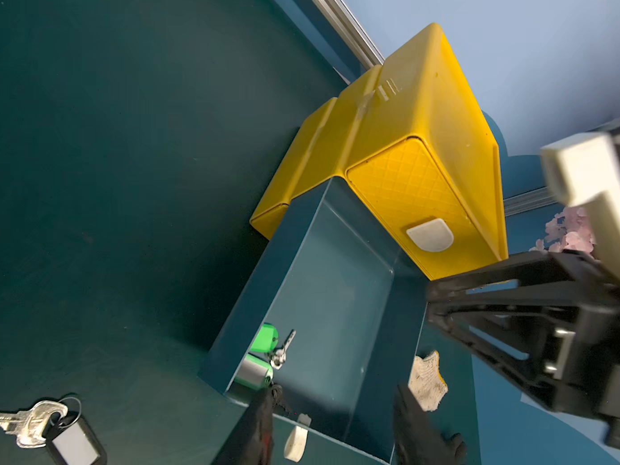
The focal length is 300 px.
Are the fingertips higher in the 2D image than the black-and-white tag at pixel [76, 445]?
Yes.
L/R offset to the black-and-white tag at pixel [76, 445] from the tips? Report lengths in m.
Left by 0.177 metres.
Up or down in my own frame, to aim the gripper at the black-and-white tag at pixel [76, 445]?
Down.
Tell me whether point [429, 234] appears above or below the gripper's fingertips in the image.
Above.
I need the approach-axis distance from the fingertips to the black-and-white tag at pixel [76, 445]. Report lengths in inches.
2.1 inches.
